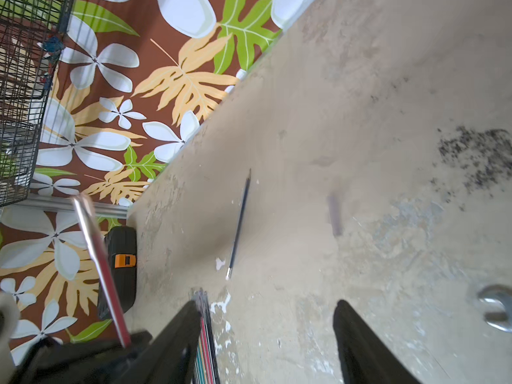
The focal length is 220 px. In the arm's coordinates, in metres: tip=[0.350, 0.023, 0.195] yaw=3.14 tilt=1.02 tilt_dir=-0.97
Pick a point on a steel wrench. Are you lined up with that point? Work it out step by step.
Steel wrench: pixel (511, 299)
Spot straight below the gripper: (387, 286)
Gap right in the picture: about 0.086 m
Gap up in the picture: about -0.003 m
Picture right, in the arm's axes = (cos(yaw), sin(yaw)) = (cos(3.14), sin(3.14)) = (-1.000, 0.002)
Picture up, in the arm's axes = (-sin(yaw), cos(yaw)) = (-0.002, -1.000)
Move = gap right * picture right + gap up * picture up = 0.086 * (-1.000, 0.002) + (-0.003) * (-0.002, -1.000) = (-0.086, 0.003) m
Goal = tip + move = (0.350, 0.023) + (-0.086, 0.003) = (0.264, 0.026) m
Distance to move = sqrt((-0.086)^2 + 0.003^2) = 0.086 m
Lined up (within 0.02 m)? 0.086 >= 0.02, so no
